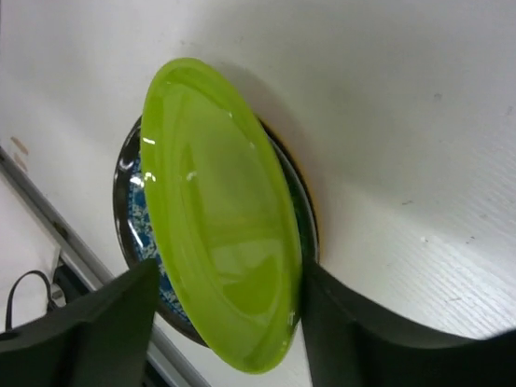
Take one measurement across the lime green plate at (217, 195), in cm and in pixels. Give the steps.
Real size ≈ 14.4 cm
Opposite edges: (183, 59), (261, 371)
Apparent size = √((261 − 183)² + (371 − 59)²) = 322 px
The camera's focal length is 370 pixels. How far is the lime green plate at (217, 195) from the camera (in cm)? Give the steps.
Depth = focal length × real size / apparent size = 370 × 14.4 / 322 = 16.5 cm
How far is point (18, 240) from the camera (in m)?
0.413
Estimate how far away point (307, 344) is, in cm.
12.6
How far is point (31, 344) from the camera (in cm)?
6.5
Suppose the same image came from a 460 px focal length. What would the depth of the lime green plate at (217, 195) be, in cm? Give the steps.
Depth = focal length × real size / apparent size = 460 × 14.4 / 322 = 20.6 cm
